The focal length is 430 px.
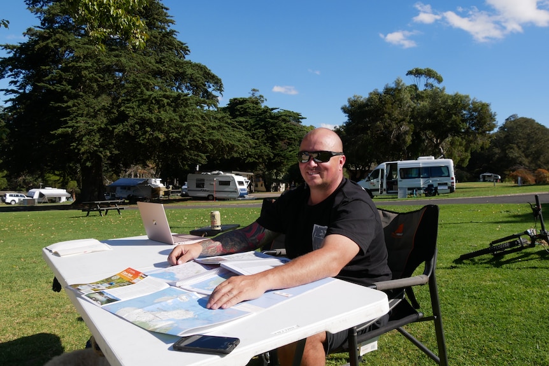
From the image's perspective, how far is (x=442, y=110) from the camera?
36.7m

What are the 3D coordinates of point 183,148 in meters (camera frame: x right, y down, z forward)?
(-6.22, -2.36, 29.17)

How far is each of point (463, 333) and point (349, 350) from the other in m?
2.23

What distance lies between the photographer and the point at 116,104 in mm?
27344

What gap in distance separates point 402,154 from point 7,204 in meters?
44.2

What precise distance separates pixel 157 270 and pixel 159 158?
29.7m

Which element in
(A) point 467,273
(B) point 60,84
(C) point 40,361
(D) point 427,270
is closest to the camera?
(D) point 427,270

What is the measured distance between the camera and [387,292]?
2.45 meters

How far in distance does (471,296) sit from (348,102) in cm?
3867

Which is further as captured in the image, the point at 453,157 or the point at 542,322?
the point at 453,157

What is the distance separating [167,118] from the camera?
1035 inches

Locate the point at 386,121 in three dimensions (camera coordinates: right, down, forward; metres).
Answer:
(10.08, -5.48, 38.16)

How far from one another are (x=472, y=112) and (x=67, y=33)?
3193cm

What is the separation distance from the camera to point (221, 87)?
1421 inches

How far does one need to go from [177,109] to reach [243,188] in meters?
10.4

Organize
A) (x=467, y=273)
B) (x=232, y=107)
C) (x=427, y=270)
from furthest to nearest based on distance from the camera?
(x=232, y=107)
(x=467, y=273)
(x=427, y=270)

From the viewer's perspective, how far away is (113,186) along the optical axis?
42.7 m

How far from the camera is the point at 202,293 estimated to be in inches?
66.2

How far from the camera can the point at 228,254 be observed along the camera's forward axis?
8.52 ft

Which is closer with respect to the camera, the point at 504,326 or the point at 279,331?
the point at 279,331

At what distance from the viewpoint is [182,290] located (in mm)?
1741

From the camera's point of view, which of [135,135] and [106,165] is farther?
[106,165]

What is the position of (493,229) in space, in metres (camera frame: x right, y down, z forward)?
(4.73, 1.00, 9.20)
